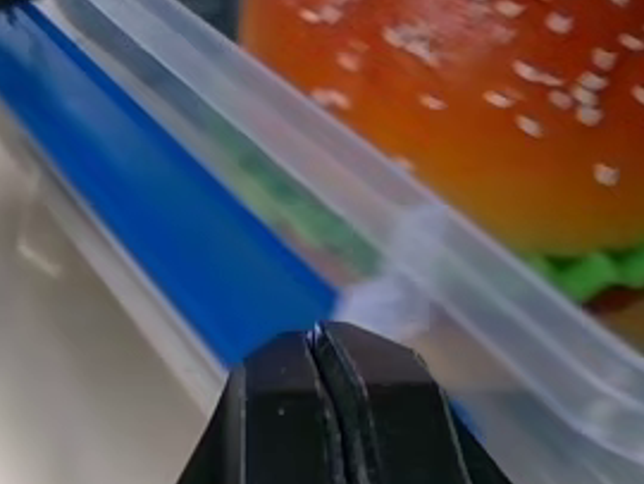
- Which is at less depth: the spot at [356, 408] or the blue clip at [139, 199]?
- The spot at [356, 408], I think.
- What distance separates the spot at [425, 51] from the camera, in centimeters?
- Somewhere near 15.1 centimeters.
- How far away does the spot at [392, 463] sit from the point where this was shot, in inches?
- Depth: 2.6 inches.
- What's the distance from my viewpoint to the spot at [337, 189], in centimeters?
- Maybe 14.5 centimeters.
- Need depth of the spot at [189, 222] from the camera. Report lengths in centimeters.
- It's roughly 15.6 centimeters from the lens.
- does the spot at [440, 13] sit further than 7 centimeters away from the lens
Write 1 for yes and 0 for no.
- 1
